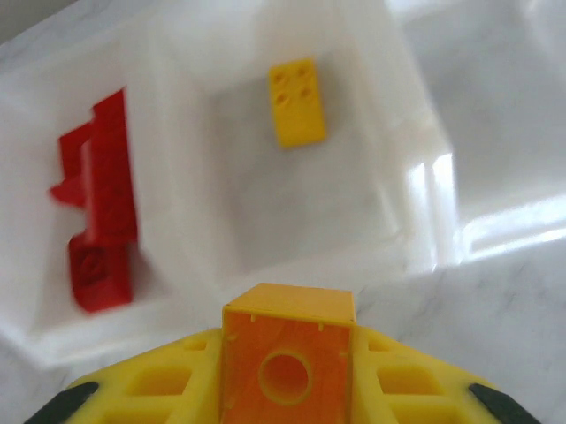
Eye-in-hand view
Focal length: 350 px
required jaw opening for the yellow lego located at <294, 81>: 3.1 cm
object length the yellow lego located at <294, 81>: 5.5 cm
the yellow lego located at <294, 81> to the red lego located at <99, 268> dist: 17.8 cm
